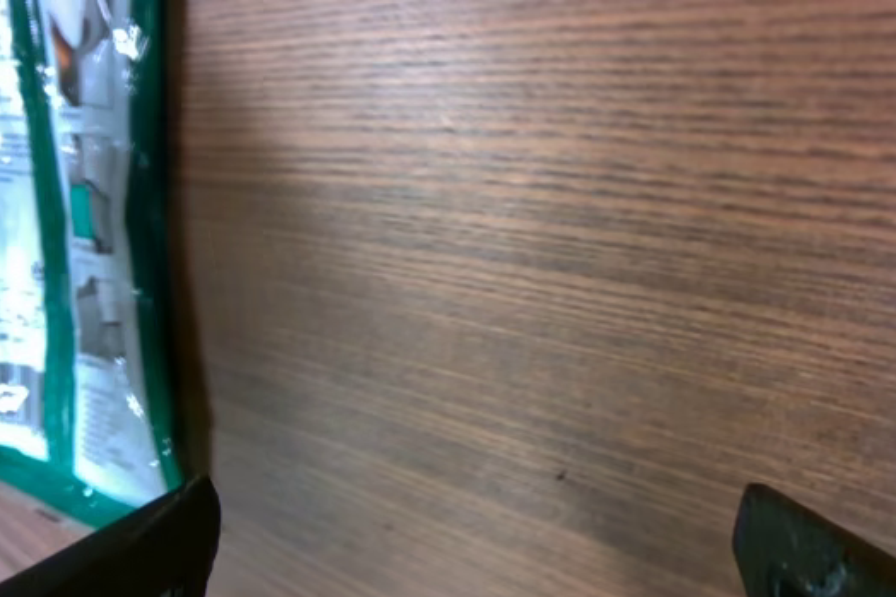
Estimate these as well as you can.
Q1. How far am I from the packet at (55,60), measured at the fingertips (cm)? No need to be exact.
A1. 22 cm

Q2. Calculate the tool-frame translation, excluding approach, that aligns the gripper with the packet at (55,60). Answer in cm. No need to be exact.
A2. left: 15 cm and up: 7 cm

